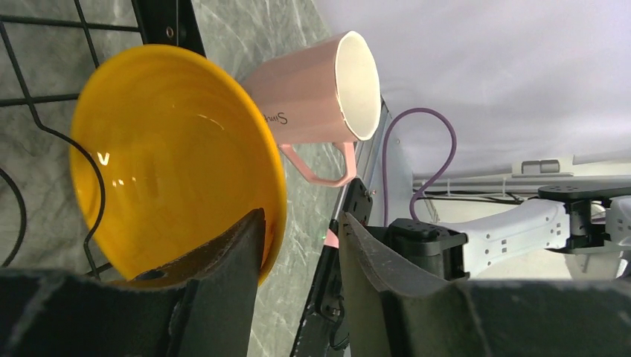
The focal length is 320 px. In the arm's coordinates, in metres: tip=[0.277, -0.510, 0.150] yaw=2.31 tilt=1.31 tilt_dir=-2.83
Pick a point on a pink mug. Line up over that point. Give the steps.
Pink mug: pixel (312, 88)
Going straight down, the gripper lands at: (146, 223)
Error right in the image ≈ 0.056 m
Error up in the image ≈ 0.097 m
Image right, in the arm's axes = (cos(yaw), sin(yaw)) = (cos(2.31), sin(2.31)) = (-0.674, 0.739)
Image up, in the arm's axes = (-sin(yaw), cos(yaw)) = (-0.739, -0.674)
Move = error right * image right + error up * image up = 0.056 * (-0.674, 0.739) + 0.097 * (-0.739, -0.674) = (-0.109, -0.024) m
Target = tip + move = (0.277, -0.510) + (-0.109, -0.024) = (0.168, -0.534) m
Length of the move = sqrt((-0.109)^2 + (-0.024)^2) = 0.112 m
Already lined up (within 0.02 m)? 0.112 >= 0.02, so no
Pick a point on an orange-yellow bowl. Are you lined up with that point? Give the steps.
Orange-yellow bowl: pixel (172, 130)
Going straight down, the gripper lands at: (146, 223)
Error right in the image ≈ -0.030 m (as if seen from straight overhead; perspective puts the point's pixel right of the landing spot)
Error up in the image ≈ 0.045 m
Image right, in the arm's axes = (cos(yaw), sin(yaw)) = (cos(2.31), sin(2.31)) = (-0.674, 0.739)
Image up, in the arm's axes = (-sin(yaw), cos(yaw)) = (-0.739, -0.674)
Move = error right * image right + error up * image up = -0.030 * (-0.674, 0.739) + 0.045 * (-0.739, -0.674) = (-0.013, -0.052) m
Target = tip + move = (0.277, -0.510) + (-0.013, -0.052) = (0.264, -0.562) m
Length of the move = sqrt((-0.013)^2 + (-0.052)^2) = 0.054 m
Lined up (within 0.02 m)? 0.054 >= 0.02, so no
